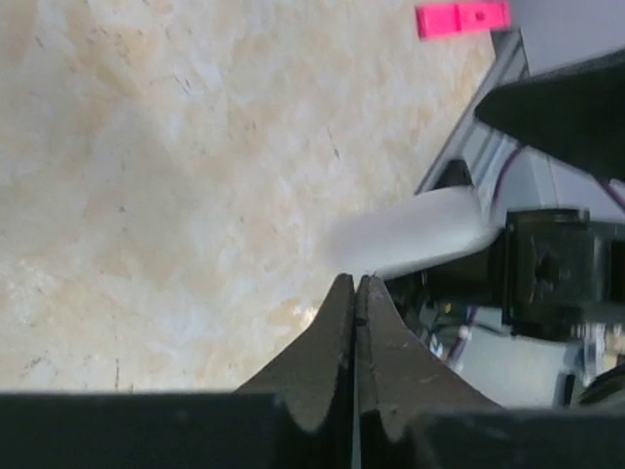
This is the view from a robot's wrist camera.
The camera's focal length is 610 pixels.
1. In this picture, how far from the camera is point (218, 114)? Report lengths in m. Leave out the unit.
0.306
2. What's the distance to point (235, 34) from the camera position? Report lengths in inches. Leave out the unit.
12.3
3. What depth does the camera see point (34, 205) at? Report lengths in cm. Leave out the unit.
23.6
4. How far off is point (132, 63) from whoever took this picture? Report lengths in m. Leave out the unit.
0.266
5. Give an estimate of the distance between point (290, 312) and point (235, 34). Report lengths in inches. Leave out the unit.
6.2
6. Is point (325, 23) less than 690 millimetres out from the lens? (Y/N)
Y
